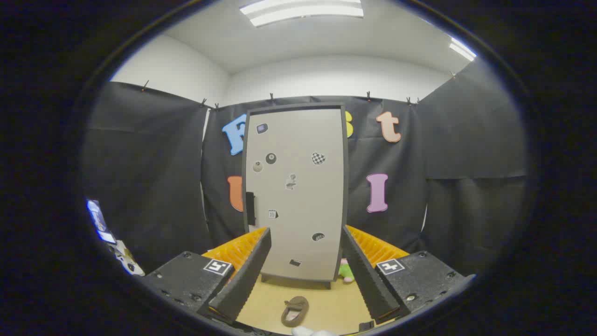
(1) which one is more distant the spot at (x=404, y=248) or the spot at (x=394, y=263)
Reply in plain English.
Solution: Ranking the spot at (x=404, y=248) and the spot at (x=394, y=263) by depth, the farther comes out as the spot at (x=404, y=248).
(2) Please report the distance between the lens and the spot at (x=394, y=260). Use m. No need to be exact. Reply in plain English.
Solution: The range from the camera to the spot at (x=394, y=260) is 0.06 m.
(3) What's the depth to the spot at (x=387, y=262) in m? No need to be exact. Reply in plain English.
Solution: Relative to the camera, the spot at (x=387, y=262) sits at a depth of 0.06 m.
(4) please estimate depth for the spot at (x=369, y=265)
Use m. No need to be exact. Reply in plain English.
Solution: Relative to the camera, the spot at (x=369, y=265) sits at a depth of 0.07 m.
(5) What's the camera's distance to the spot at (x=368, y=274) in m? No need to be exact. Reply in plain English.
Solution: The spot at (x=368, y=274) has a depth from the camera of 0.06 m.
